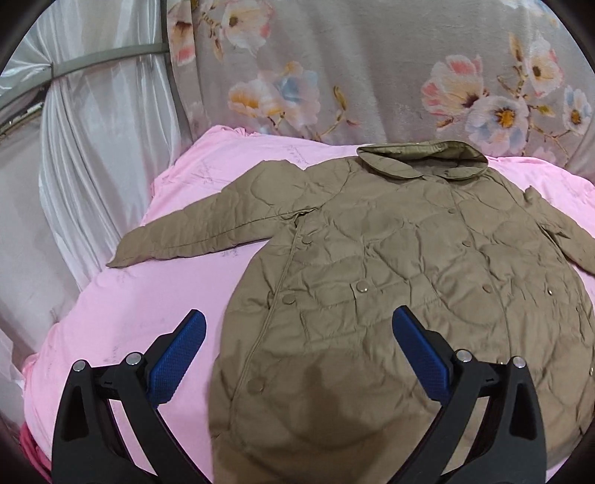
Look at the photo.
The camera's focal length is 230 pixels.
Point to a pink bedsheet. If it isn't there, say "skip".
column 141, row 298
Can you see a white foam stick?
No.
Who is nearer to the camera, the point at column 240, row 236 or the grey floral curtain at column 372, row 75? If it isn't there, say "skip".
The point at column 240, row 236.
is there an olive-brown quilted jacket here
Yes.
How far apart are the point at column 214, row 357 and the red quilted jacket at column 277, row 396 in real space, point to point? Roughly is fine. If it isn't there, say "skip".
skip
